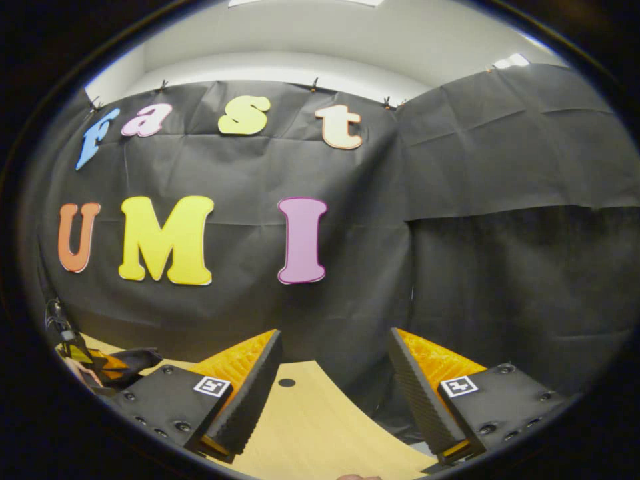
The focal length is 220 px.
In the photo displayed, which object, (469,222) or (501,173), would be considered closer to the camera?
(501,173)

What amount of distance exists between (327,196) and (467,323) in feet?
2.07

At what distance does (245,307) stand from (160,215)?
0.40m

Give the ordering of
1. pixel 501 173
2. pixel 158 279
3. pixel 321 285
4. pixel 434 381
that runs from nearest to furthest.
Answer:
pixel 434 381, pixel 501 173, pixel 158 279, pixel 321 285

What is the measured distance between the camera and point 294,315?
629 mm

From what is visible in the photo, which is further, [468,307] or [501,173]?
[468,307]

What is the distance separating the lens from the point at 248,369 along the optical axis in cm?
8.6

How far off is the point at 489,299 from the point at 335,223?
1.773 feet

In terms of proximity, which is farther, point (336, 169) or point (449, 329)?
point (336, 169)

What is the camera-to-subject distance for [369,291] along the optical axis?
2.310ft

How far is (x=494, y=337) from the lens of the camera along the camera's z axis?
37.9cm

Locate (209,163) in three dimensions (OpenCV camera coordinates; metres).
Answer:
(-0.355, -0.275, 0.570)

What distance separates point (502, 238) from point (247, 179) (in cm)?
76.5

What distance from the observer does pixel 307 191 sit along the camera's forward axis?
2.167 feet

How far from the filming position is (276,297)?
0.61 metres

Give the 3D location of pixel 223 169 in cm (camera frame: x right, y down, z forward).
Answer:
(-30.4, -24.9, 58.8)

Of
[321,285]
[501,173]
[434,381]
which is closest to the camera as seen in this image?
[434,381]

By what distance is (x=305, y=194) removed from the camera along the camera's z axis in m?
0.66

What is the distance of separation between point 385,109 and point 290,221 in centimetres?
71.0

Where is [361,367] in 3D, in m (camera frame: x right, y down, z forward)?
(0.153, 0.566, 0.689)

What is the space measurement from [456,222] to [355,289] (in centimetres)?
41.8

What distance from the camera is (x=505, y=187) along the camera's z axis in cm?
37.6

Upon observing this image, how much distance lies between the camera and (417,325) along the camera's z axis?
0.66 meters
